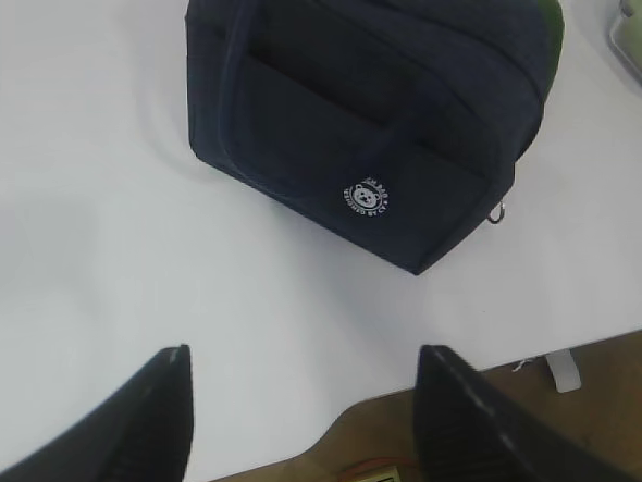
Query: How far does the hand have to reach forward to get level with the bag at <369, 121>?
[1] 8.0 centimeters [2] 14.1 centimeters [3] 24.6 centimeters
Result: [3]
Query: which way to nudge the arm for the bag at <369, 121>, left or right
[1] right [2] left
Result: [1]
